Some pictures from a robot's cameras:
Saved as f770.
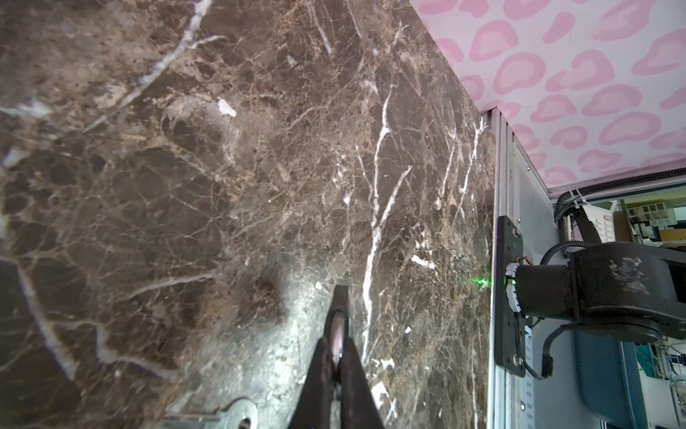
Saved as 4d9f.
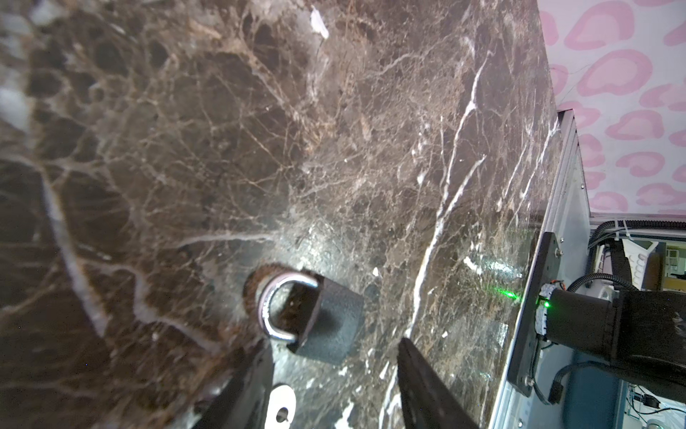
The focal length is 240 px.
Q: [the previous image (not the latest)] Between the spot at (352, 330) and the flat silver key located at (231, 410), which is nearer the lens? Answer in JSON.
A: {"result": "flat silver key located at (231, 410)"}
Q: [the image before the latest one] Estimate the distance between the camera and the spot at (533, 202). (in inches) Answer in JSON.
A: {"result_in": 19.3}
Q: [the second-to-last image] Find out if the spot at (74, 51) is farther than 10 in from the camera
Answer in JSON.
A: {"result": false}
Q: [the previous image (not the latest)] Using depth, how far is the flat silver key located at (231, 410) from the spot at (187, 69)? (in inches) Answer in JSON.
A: {"result_in": 6.8}
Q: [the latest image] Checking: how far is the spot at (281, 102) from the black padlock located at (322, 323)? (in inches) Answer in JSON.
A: {"result_in": 3.5}
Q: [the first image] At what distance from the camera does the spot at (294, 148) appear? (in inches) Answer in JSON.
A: {"result_in": 6.7}
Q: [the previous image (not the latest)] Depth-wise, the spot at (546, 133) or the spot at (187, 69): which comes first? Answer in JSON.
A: {"result": "spot at (187, 69)"}
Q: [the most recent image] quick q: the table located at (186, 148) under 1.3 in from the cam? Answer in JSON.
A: {"result": false}
